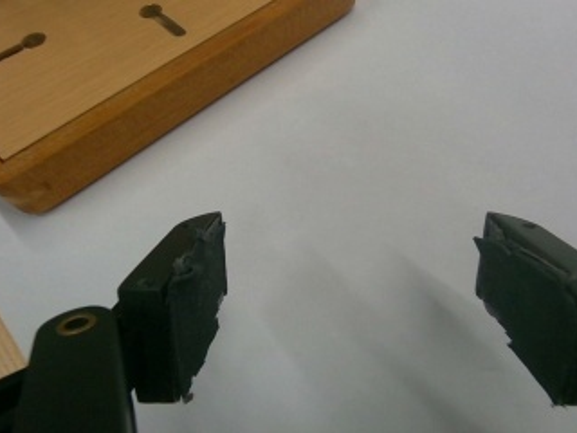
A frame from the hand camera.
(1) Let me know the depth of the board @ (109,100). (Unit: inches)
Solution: I'd estimate 5.7 inches.
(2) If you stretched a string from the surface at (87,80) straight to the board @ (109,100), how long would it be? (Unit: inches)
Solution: Straight line: 0.6 inches.
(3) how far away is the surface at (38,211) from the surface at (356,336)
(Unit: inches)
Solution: Roughly 4.7 inches in a straight line.
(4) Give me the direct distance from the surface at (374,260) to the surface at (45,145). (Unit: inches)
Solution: Roughly 4.6 inches in a straight line.
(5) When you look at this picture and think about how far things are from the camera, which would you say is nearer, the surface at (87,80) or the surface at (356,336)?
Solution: Closer: the surface at (356,336)
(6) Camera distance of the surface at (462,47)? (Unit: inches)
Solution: Roughly 6.7 inches from the viewpoint.
